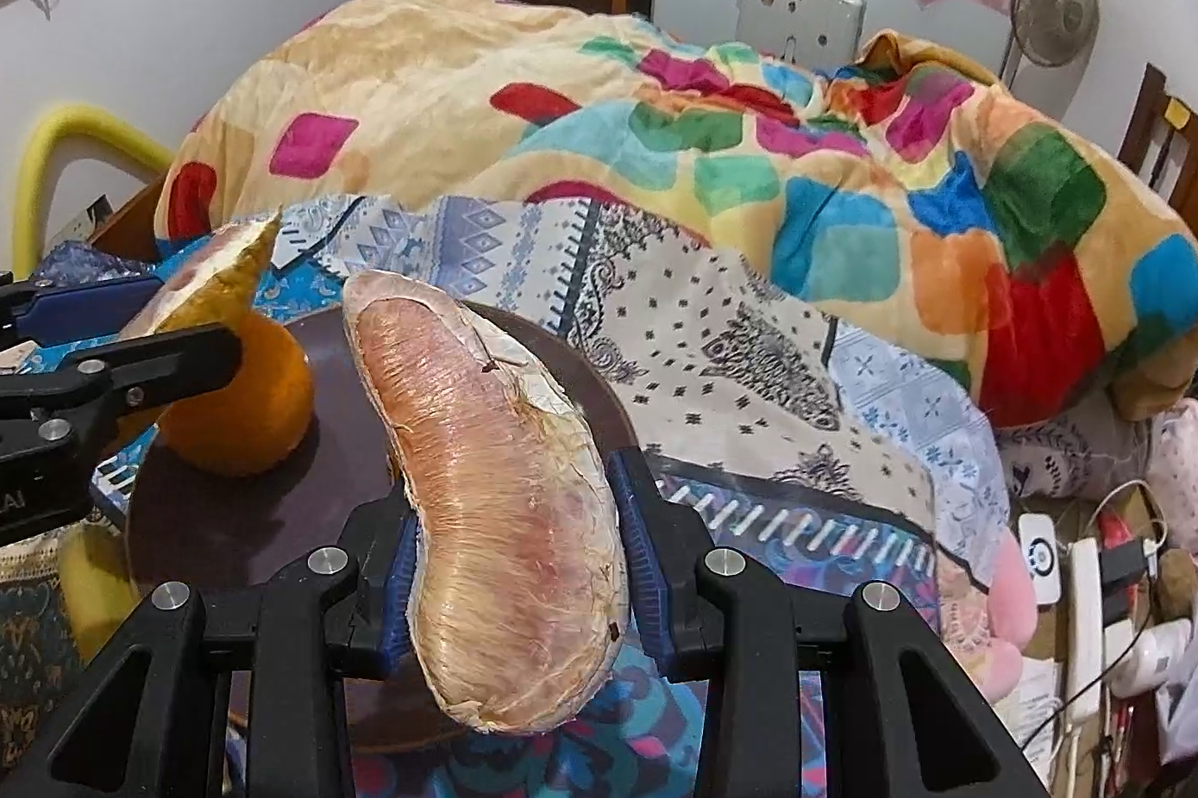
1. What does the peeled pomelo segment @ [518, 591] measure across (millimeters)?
approx. 37 mm
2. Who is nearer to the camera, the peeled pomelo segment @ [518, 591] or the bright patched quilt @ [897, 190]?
the peeled pomelo segment
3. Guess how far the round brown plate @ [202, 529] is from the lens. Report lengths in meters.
approx. 0.167 m
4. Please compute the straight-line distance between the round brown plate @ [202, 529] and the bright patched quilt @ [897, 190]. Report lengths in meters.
approx. 0.598 m
